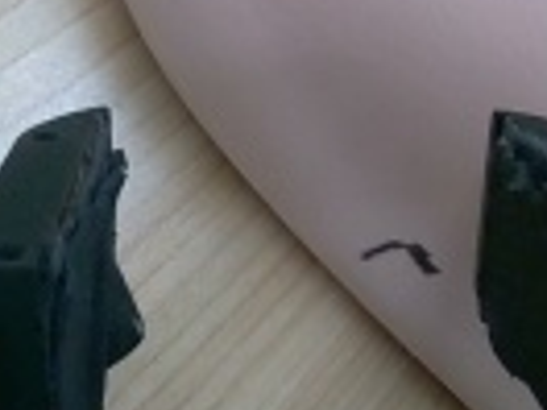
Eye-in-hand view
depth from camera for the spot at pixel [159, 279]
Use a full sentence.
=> In this image, the depth of the spot at pixel [159, 279] is roughly 15.7 cm.
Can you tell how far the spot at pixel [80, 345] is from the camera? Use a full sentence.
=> The camera depth at the spot at pixel [80, 345] is 8.4 cm.
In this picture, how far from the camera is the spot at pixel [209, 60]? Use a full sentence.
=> By my estimate, the spot at pixel [209, 60] is 15.1 cm from the camera.
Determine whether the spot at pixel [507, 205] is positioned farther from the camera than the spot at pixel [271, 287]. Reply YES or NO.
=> NO.
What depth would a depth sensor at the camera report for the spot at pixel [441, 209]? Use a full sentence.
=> Relative to the camera, the spot at pixel [441, 209] sits at a depth of 13.2 cm.
